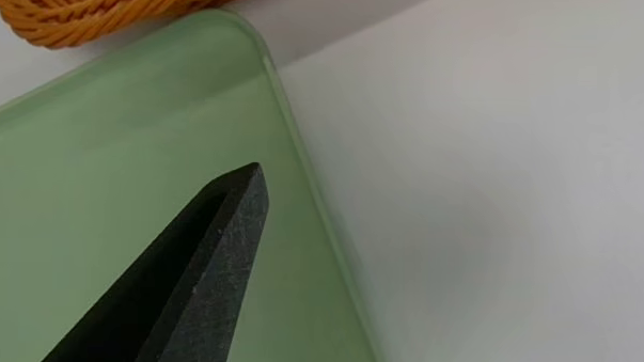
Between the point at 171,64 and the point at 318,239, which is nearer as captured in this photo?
the point at 318,239

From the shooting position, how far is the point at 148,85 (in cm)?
41.1

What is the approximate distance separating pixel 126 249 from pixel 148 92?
0.087m

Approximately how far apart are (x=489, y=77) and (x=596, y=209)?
0.281 ft

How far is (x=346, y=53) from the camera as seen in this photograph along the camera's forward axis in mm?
374

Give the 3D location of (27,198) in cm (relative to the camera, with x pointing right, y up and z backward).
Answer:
(-16.0, -1.1, -42.7)

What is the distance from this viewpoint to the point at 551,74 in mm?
331

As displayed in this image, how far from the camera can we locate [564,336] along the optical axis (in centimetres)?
30.8

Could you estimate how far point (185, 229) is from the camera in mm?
105

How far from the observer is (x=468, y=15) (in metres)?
0.352

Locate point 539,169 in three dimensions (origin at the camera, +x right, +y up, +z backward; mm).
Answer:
(106, 6, -326)

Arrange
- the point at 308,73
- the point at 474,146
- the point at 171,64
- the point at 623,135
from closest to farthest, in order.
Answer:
the point at 623,135
the point at 474,146
the point at 308,73
the point at 171,64

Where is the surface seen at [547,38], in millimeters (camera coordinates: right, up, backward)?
(112, 72, -335)

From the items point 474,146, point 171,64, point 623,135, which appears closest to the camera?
point 623,135

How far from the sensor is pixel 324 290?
0.355 metres

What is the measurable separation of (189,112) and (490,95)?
16.4 centimetres

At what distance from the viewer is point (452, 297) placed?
0.331 meters

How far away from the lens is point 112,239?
0.404m

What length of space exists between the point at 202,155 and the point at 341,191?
0.264 ft

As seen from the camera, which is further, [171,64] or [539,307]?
[171,64]

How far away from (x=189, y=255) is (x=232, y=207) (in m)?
0.012

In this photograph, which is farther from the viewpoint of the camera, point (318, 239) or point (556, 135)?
point (318, 239)
